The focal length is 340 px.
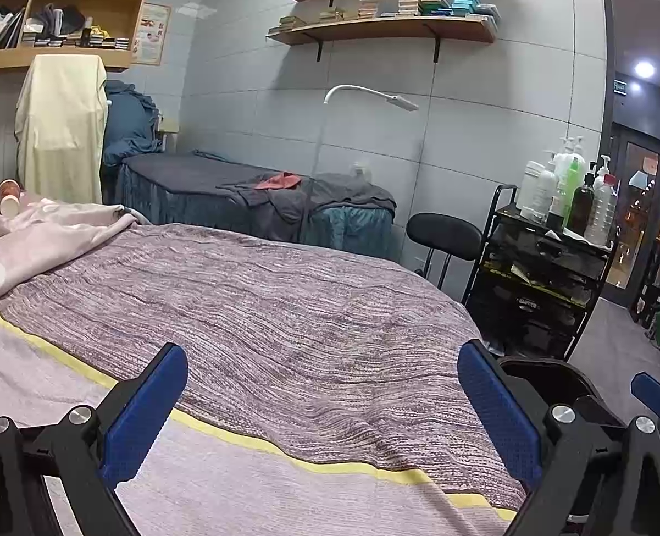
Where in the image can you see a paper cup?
(8, 205)

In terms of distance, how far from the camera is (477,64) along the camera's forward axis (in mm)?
1091

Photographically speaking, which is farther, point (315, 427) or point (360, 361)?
point (360, 361)

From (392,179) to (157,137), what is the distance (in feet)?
6.609

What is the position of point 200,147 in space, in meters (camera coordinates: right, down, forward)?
(-1.049, -0.968, 2.462)

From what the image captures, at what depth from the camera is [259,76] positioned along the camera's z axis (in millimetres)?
1898

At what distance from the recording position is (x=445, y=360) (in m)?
0.353

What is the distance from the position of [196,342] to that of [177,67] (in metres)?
3.047

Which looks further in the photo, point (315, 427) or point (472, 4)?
point (472, 4)

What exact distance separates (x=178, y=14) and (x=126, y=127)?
1307 millimetres

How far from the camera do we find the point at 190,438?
211 millimetres

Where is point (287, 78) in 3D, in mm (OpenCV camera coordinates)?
(-250, -1110, 1750)

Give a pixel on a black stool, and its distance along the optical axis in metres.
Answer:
[444, 238], 1.148 metres

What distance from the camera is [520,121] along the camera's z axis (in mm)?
1048

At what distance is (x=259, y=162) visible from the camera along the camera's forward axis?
2.012 meters

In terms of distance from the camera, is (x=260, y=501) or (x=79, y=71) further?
(x=79, y=71)

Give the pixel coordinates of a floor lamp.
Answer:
(367, 92)

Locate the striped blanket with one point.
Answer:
(295, 320)

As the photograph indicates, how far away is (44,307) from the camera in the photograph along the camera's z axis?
0.333 m

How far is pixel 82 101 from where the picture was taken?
1.097m

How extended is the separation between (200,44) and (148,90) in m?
0.606
